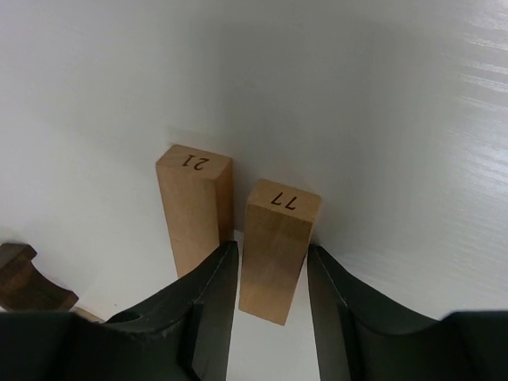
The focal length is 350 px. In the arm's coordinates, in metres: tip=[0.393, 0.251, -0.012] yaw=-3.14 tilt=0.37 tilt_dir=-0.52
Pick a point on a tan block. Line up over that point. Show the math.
Tan block: at (281, 211)
Spot straight below the gripper: (270, 249)
Gap right in the image: about 0.008 m
Gap up in the image: about 0.033 m
Image right, in the arm's axes = (cos(yaw), sin(yaw)) = (cos(-3.14), sin(-3.14)) = (-1.000, -0.002)
Image up, in the arm's axes = (-sin(yaw), cos(yaw)) = (0.002, -1.000)
Move = gap right * image right + gap up * image up = 0.008 * (-1.000, -0.002) + 0.033 * (0.002, -1.000) = (-0.008, -0.033) m
Target = tip + move = (0.393, 0.251) + (-0.008, -0.033) = (0.385, 0.218) m
Distance to move = sqrt((-0.008)^2 + (-0.033)^2) = 0.034 m
Lined up to begin with (within 0.02 m)? 0.034 >= 0.02, so no
